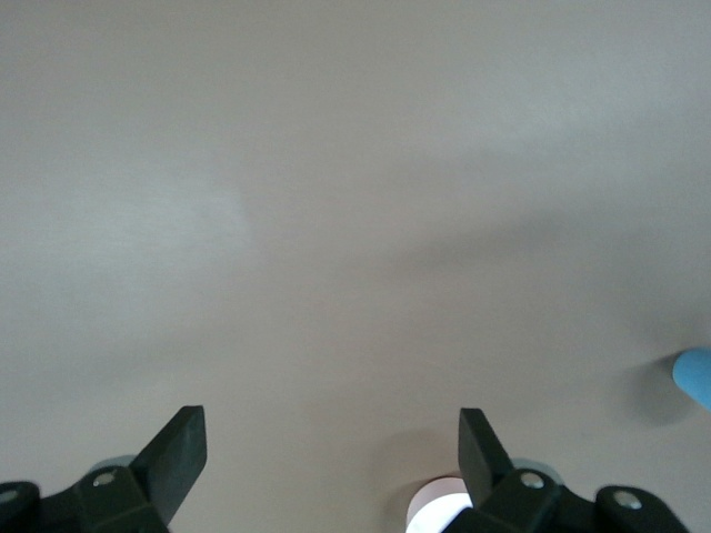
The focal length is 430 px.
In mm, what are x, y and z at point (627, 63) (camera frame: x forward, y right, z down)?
(433, 272, -211)

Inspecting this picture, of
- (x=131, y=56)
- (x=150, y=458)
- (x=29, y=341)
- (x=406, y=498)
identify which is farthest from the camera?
(x=406, y=498)

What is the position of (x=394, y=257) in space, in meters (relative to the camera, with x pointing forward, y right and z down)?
(0.455, 0.038, -0.015)

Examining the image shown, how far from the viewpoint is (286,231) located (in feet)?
1.457

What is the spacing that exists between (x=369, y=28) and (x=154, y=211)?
0.917 feet

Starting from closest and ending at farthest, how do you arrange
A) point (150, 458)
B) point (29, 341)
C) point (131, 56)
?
1. point (150, 458)
2. point (131, 56)
3. point (29, 341)

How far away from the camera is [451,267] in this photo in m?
0.460

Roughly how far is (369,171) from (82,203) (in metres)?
0.290

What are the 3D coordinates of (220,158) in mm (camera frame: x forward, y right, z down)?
(429, -138, -113)

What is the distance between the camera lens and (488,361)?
47.9 centimetres

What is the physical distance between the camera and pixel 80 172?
42.3 centimetres

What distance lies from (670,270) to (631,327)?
7.5 cm

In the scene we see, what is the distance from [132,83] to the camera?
1.353ft

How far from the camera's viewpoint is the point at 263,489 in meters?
0.491

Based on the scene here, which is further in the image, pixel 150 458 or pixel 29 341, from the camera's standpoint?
pixel 29 341

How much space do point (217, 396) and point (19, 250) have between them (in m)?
0.250

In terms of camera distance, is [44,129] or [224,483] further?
[224,483]

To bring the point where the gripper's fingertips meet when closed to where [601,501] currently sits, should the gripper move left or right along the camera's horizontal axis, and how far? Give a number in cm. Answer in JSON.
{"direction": "right", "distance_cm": 6.6}

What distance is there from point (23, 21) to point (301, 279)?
1.153ft

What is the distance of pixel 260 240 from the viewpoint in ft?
1.458

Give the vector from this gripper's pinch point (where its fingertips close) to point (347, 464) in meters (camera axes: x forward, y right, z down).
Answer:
(0.327, -0.003, 0.159)

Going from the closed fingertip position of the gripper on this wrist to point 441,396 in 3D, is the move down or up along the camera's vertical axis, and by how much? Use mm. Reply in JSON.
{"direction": "down", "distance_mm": 79}

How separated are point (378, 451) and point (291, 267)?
23.3cm

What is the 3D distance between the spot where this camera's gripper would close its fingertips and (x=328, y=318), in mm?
299

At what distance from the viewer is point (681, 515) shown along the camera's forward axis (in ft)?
1.729

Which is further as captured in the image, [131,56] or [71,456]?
[71,456]

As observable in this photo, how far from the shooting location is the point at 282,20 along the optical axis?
1.346ft
